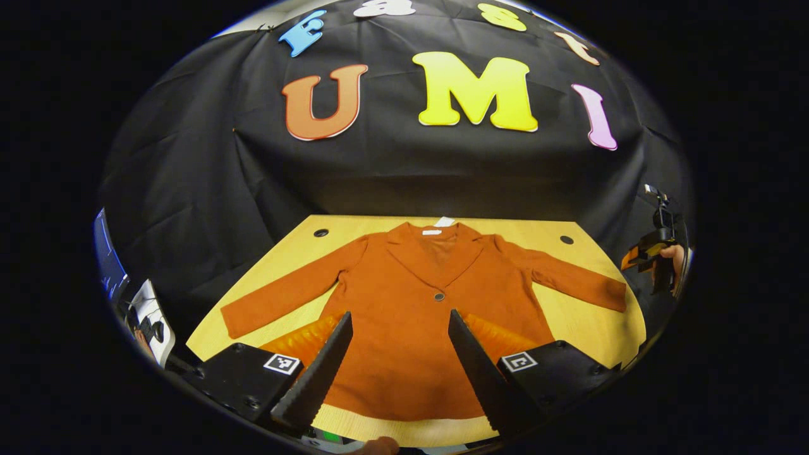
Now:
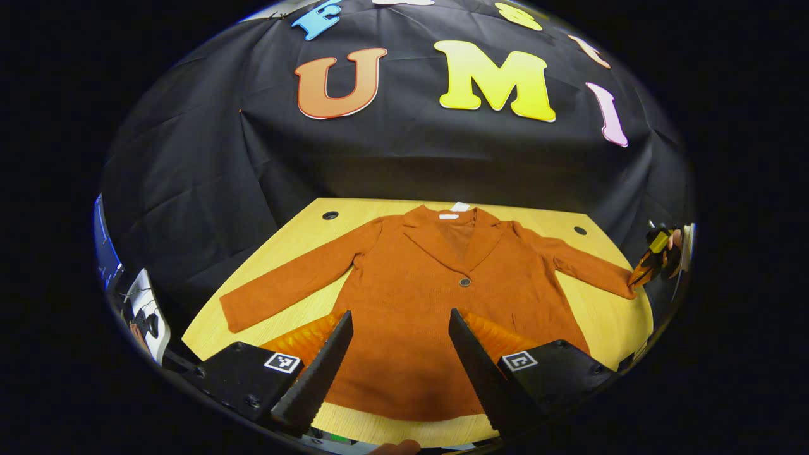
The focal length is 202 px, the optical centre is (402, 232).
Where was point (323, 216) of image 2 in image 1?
[315, 233]
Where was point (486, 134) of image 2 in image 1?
[466, 150]
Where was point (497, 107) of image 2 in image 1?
[476, 121]
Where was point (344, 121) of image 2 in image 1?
[329, 142]
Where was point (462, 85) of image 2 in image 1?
[440, 100]
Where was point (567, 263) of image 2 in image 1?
[547, 276]
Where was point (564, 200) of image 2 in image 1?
[550, 209]
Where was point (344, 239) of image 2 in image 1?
[332, 255]
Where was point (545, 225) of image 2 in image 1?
[529, 237]
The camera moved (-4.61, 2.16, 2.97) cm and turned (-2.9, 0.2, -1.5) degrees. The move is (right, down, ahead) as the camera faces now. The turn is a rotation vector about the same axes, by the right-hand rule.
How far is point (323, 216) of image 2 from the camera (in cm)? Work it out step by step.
Match in image 1: (315, 233)
Lens distortion: small
Corrected for the turn = (315, 233) rotated by (2.9, -0.2, 1.5) degrees = (314, 220)
Parallax in x = 314 - 323 = -9 px, too small to triangulate
Depth: about 61.3 cm
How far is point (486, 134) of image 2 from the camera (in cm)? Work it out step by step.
Match in image 1: (466, 150)
Lens distortion: too large to triangulate
Depth: about 45.6 cm
